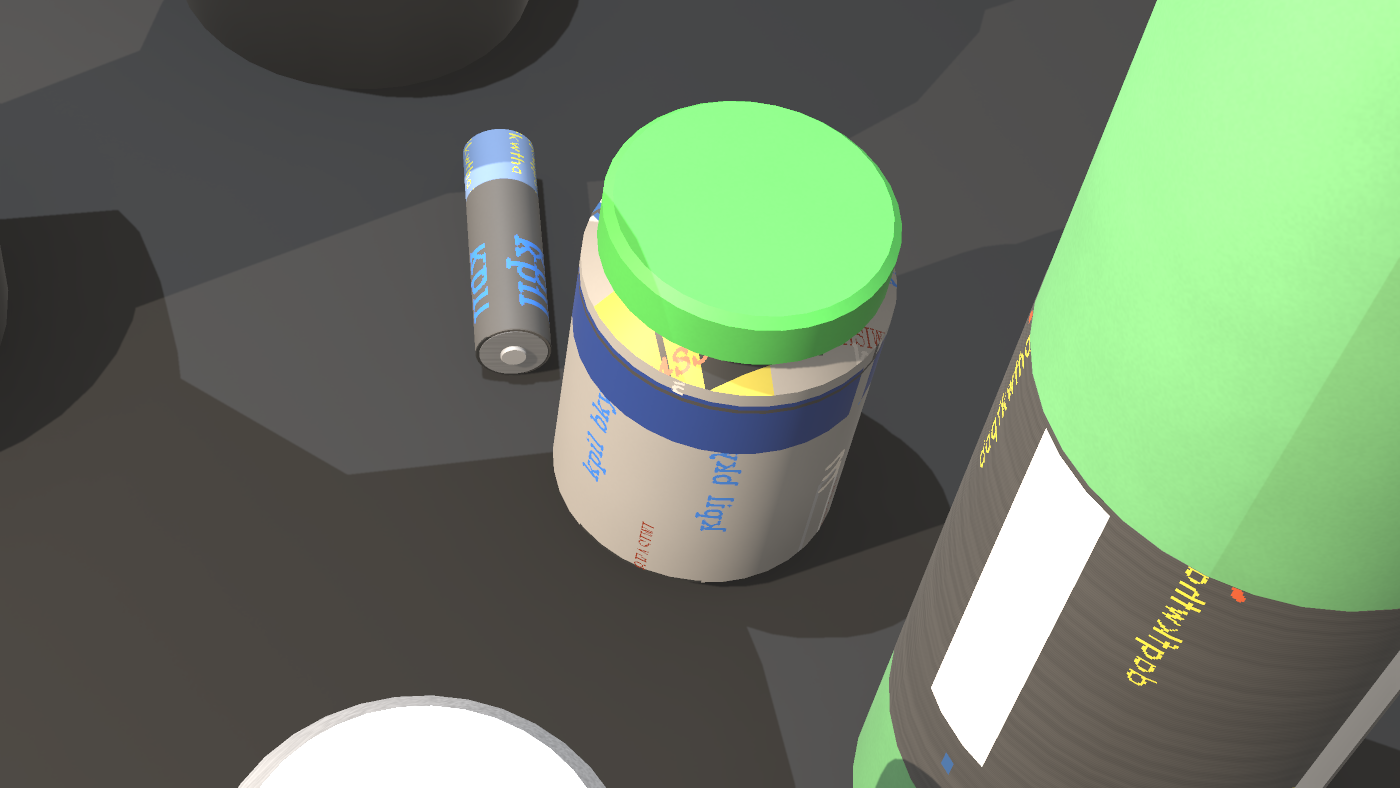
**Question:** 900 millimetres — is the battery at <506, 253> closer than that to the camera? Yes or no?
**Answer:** Yes

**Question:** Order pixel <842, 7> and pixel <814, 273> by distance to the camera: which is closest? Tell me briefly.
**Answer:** Of pixel <842, 7> and pixel <814, 273>, the one in front from the camera's view is pixel <814, 273>.

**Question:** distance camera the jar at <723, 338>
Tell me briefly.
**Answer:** The jar at <723, 338> lies at roughly 440 millimetres from the camera.

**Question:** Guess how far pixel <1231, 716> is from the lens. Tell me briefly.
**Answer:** The range from the camera to pixel <1231, 716> is 371 millimetres.

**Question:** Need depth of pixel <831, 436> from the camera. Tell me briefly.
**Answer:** Looking through the camera, pixel <831, 436> is about 478 millimetres away.

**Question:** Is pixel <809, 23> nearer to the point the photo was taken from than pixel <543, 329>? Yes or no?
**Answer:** No

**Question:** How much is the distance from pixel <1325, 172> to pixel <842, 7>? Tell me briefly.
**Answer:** Measured in 3D, the distance from pixel <1325, 172> to pixel <842, 7> is 364 millimetres.

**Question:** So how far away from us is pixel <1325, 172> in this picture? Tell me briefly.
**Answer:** From where the picture was taken, pixel <1325, 172> is about 284 millimetres away.

